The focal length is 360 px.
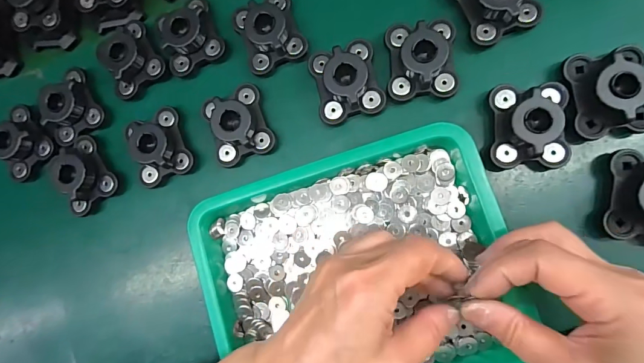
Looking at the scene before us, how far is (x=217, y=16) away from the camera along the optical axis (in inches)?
12.05

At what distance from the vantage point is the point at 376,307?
17.2 cm

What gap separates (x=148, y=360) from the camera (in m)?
0.290

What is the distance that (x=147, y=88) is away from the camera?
30.5cm

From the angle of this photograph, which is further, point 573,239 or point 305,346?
point 573,239

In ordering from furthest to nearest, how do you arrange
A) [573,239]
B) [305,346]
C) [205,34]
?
[205,34] > [573,239] > [305,346]

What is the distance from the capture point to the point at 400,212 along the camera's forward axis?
0.272 metres

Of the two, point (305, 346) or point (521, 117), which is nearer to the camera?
point (305, 346)

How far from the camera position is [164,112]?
0.296m

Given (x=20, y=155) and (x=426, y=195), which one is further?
(x=20, y=155)

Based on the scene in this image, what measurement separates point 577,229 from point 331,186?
7.01 inches

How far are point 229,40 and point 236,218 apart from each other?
5.86 inches

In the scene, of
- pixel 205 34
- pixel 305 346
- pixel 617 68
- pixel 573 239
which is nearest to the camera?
pixel 305 346

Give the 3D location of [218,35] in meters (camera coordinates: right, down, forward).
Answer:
(-0.087, -0.122, 0.298)

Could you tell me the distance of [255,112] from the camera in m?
0.288

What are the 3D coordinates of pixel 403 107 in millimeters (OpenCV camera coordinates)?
(63, -57, 285)

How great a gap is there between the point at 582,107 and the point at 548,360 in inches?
6.80

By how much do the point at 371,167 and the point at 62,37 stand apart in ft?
1.028

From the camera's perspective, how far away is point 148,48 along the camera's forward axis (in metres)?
0.303

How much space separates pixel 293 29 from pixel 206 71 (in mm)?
83

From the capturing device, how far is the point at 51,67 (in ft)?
1.091

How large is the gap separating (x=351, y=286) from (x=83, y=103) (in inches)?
11.11

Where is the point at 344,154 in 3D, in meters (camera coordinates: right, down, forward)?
(0.016, -0.020, 0.264)
